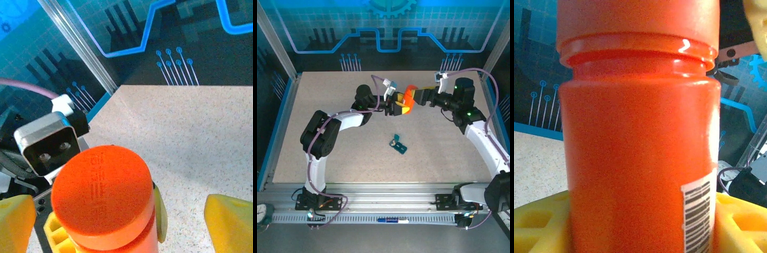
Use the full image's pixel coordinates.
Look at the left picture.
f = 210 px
gripper tip distance to the cap located at x=101, y=195 - 1 cm
